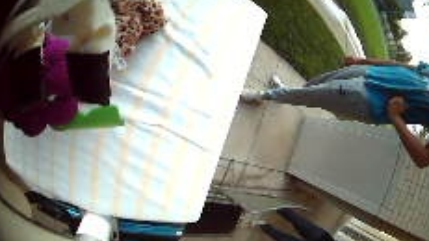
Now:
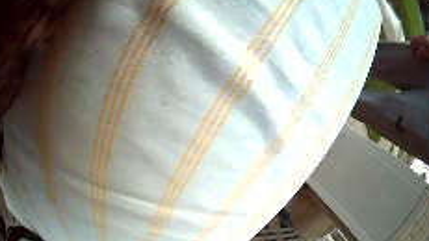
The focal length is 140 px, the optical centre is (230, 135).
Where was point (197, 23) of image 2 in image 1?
[178, 40]
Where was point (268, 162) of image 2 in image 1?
[209, 81]
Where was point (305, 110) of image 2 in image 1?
[218, 61]
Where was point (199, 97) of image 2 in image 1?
[180, 57]
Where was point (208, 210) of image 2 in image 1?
[188, 105]
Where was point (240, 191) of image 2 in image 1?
[200, 96]
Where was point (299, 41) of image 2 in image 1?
[209, 40]
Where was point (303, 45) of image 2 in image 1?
[210, 41]
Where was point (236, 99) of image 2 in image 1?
[191, 58]
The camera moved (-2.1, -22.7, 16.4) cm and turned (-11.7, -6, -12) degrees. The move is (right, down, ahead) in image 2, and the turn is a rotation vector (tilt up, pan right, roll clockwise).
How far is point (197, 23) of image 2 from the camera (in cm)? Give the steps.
Match in image 1: (178, 40)
Lens distortion: too large to triangulate
Depth by eye ≈ 6.5 cm
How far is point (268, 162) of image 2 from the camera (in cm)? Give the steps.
Match in image 1: (209, 81)
Lens distortion: small
Without the rotation = (209, 81) rotated by (11.7, 6, 12) degrees = (238, 43)
Parallax in y = 43 - 162 = -119 px
Pixels from centre = 43 - 135 = -92 px
Depth = (focal length · move down - pixels from centre · move ahead) / parallax = (140 · (-22.7) - (-92) · 16.4) / (-119) = (-3178 - (-1508.8)) / (-119) = -1669.2 / (-119) = 14.0 cm
